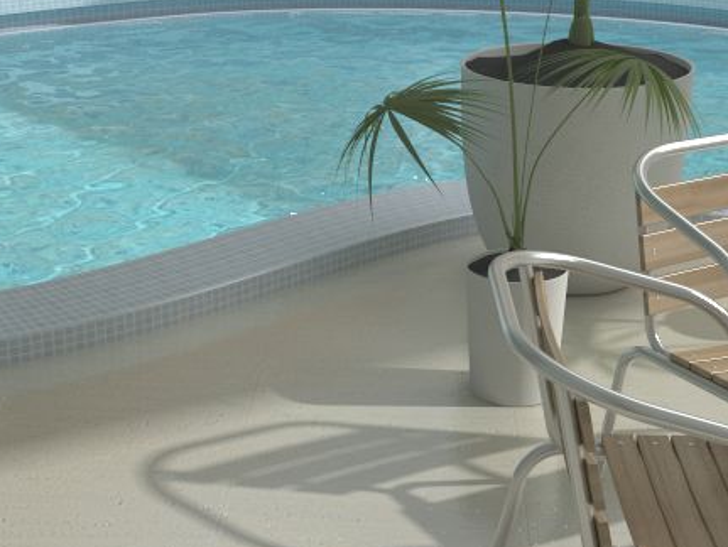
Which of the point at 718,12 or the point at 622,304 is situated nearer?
the point at 622,304

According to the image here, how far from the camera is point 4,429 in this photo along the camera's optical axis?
3.53m

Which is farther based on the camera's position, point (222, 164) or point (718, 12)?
point (718, 12)

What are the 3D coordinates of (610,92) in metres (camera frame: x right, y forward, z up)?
(0.66, 4.06, 0.49)

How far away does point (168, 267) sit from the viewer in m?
4.37

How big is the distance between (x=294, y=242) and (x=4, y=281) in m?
1.24

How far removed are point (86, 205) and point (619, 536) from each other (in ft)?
11.4

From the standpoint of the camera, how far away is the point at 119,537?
10.1 ft

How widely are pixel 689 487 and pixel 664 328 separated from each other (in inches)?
64.9

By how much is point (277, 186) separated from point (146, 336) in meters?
2.34

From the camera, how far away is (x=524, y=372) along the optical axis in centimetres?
365

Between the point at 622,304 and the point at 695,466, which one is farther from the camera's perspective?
the point at 622,304

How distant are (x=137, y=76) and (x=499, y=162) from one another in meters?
4.56

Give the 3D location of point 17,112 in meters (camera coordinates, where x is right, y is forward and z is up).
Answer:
(-1.79, 7.60, 0.83)

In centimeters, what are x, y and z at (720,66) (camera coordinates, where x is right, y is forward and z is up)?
(201, 861, 118)

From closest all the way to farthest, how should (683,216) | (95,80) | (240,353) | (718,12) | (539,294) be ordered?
(539,294) < (683,216) < (240,353) < (95,80) < (718,12)

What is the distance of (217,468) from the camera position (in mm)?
3360

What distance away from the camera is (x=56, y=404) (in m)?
3.66

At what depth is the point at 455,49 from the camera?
29.9 ft

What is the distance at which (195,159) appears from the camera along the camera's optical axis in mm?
6742

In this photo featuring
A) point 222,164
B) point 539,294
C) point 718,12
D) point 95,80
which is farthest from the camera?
point 718,12

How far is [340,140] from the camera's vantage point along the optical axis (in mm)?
7057

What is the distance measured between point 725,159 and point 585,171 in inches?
111
